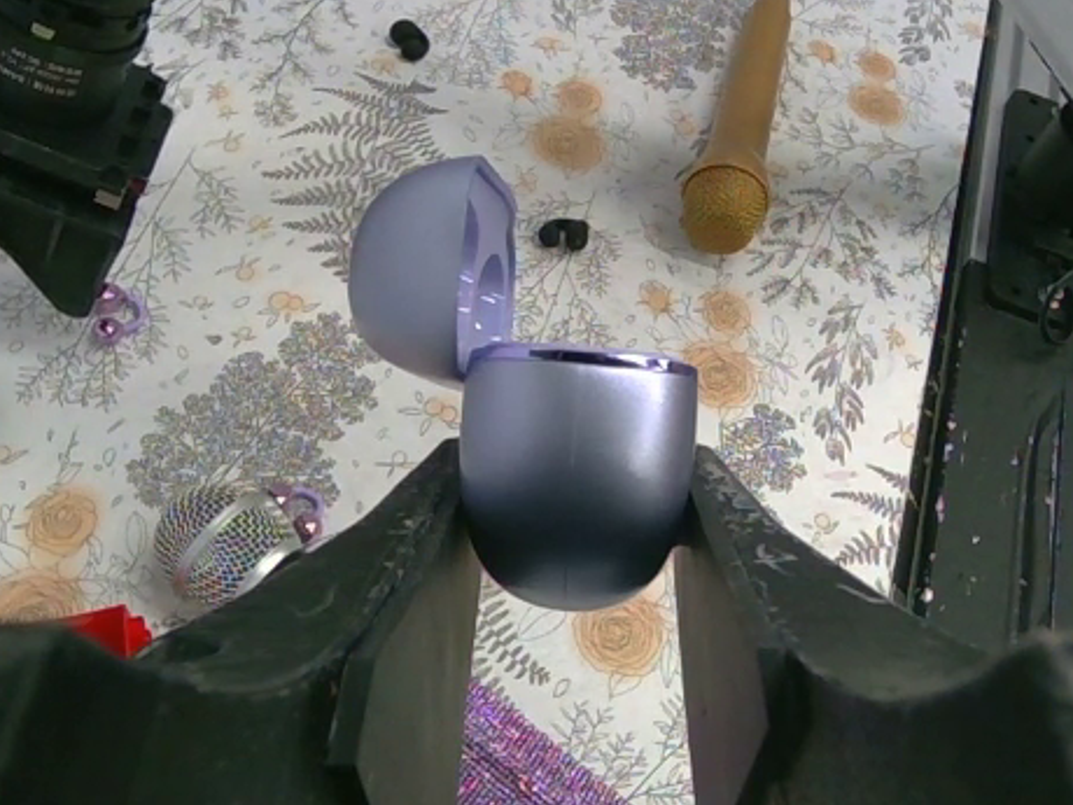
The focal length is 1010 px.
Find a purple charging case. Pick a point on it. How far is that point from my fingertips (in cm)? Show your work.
Where the fingertips would meet: pixel (575, 466), depth ≈ 14.9 cm
Purple charging case: pixel (574, 411), depth ≈ 10.5 cm
Ahead = object depth - fingertip depth = 10.5 - 14.9 = -4.4 cm
Right of the fingertips ≈ 0.1 cm
Down from the fingertips ≈ -1.1 cm
Distance = √(ahead² + right² + down²) = √((-4.4)² + 0.1² + (-1.1)²) = 4.5 cm
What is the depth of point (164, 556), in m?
0.378
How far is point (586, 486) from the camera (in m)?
0.106
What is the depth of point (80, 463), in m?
0.431
